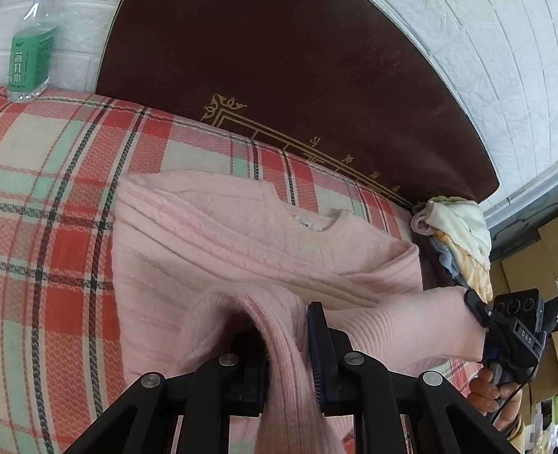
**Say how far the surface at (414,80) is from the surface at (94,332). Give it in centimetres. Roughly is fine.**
roughly 45 cm

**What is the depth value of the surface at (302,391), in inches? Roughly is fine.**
roughly 3 in

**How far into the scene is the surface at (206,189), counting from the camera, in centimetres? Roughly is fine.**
roughly 24 cm

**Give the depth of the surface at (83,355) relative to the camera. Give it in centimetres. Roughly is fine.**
roughly 12 cm

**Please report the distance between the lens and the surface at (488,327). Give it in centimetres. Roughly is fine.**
roughly 20 cm

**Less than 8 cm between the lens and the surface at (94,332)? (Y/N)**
N

